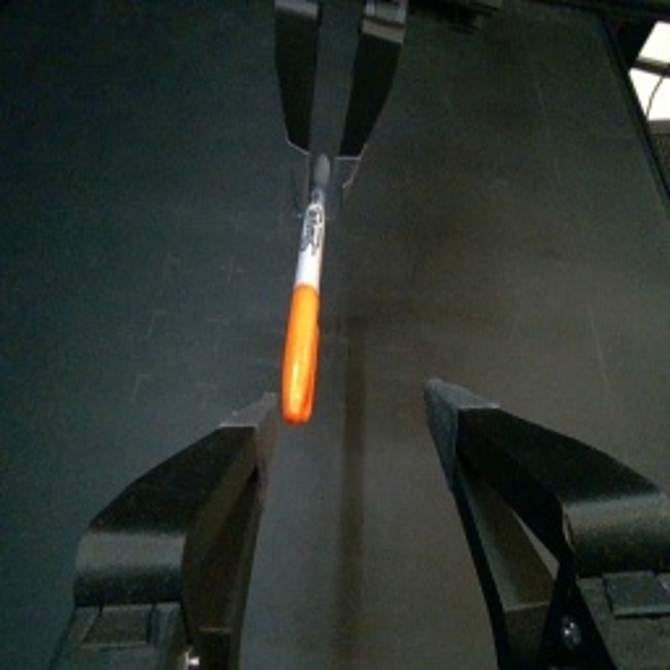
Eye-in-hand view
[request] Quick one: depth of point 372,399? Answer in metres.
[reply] 0.310 metres, roughly.
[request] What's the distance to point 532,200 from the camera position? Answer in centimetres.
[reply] Around 40.6 centimetres.
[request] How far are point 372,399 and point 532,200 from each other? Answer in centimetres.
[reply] About 23.8 centimetres apart.
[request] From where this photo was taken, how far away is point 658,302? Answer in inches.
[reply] Depth: 14.5 inches.
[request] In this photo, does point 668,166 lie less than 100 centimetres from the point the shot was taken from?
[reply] Yes.
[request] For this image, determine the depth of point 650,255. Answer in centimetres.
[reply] 39.0 centimetres or so.
